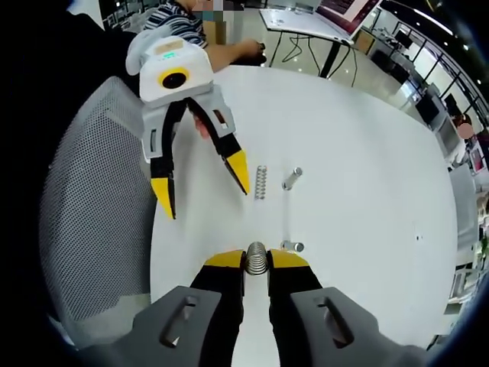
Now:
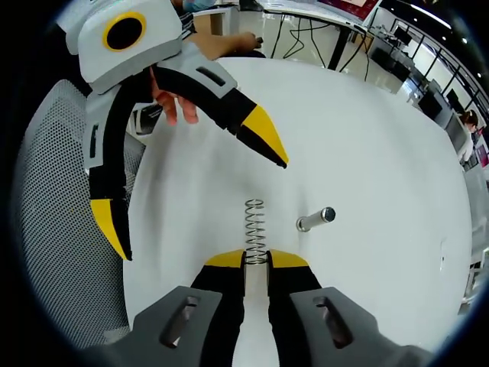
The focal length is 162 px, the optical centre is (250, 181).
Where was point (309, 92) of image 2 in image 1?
[298, 97]
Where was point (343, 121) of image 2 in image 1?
[323, 120]
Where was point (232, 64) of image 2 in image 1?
[237, 73]
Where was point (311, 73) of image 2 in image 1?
[302, 80]
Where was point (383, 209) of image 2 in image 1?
[350, 185]
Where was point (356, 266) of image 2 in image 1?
[327, 221]
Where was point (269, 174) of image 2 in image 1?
[265, 155]
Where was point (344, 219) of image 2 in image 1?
[317, 187]
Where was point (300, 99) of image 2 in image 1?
[290, 103]
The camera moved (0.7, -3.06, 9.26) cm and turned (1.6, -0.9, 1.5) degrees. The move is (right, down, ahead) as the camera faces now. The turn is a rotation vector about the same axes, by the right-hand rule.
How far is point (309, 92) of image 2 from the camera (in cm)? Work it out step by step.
In image 1: (298, 97)
Lens distortion: too large to triangulate
Depth by eye ~ 25.6 cm
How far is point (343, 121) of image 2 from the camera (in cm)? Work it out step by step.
In image 1: (323, 120)
Lens distortion: too large to triangulate
Depth by eye ~ 22.9 cm
